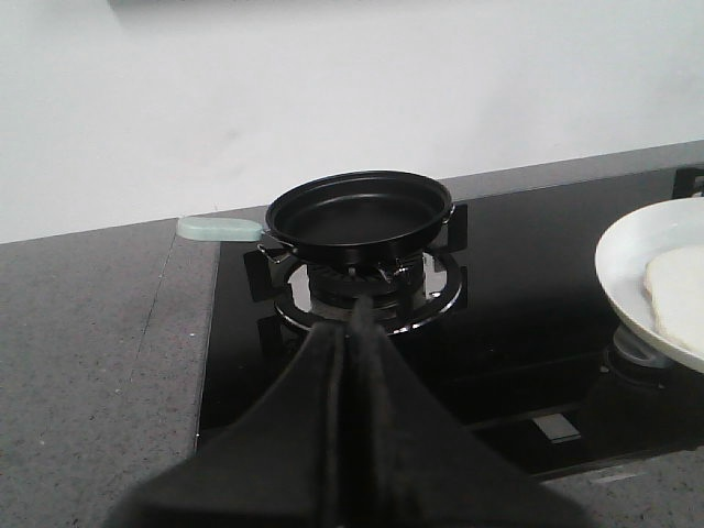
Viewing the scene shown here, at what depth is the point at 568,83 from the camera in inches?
29.89

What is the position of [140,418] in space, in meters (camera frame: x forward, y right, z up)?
(0.390, -0.153, -0.128)

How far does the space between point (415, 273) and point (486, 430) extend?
0.17 m

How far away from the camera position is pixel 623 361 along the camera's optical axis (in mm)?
392

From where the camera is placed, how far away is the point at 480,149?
0.78 metres

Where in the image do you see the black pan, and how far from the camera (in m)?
(360,211), 0.539 m

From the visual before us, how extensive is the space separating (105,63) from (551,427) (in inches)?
23.95

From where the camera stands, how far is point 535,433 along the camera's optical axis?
339 mm

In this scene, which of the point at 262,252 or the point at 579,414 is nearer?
the point at 579,414

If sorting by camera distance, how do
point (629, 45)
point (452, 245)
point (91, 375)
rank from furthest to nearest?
point (629, 45), point (452, 245), point (91, 375)

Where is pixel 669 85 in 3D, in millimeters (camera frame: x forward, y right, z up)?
(789, 459, 224)

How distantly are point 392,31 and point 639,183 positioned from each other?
369mm

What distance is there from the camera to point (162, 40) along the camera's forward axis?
2.107 feet

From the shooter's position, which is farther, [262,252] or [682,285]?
[262,252]

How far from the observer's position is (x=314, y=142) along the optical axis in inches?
28.74

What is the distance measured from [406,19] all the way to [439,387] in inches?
19.14

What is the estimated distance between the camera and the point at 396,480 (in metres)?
0.06

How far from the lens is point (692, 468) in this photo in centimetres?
30.9
